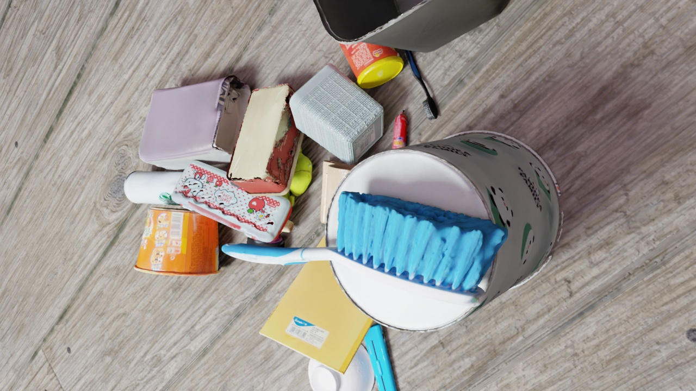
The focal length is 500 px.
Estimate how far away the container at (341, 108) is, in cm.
73.2
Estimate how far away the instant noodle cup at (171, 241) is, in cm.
90.4
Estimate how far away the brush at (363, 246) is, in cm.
49.1
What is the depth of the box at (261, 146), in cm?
78.2
